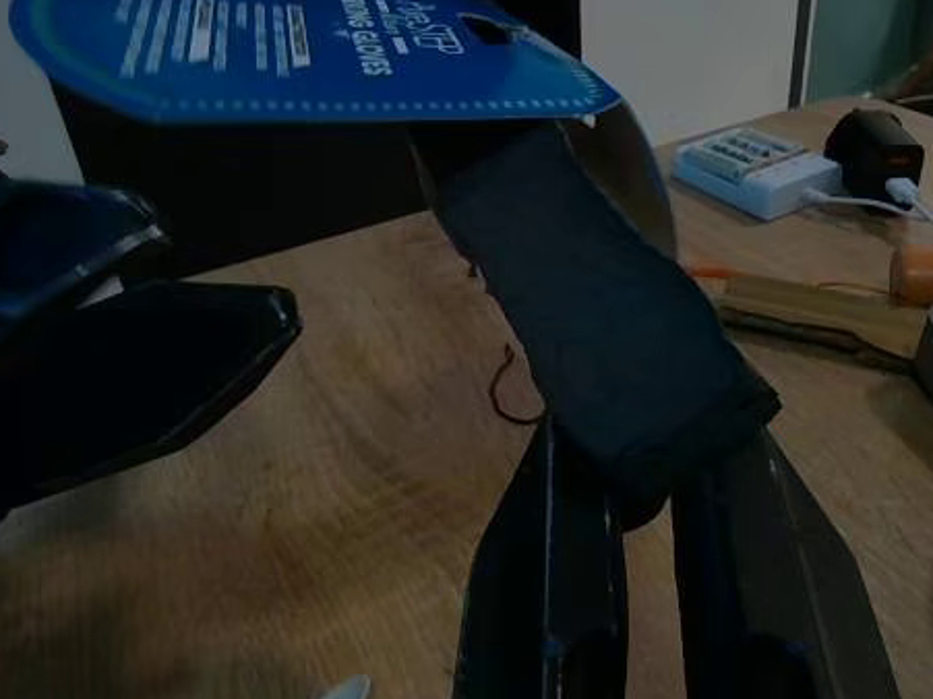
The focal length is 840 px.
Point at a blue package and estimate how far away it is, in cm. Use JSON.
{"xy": [178, 40], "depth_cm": 10.9}
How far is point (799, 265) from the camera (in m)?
0.490
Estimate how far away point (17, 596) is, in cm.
29.1
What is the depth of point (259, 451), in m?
0.357
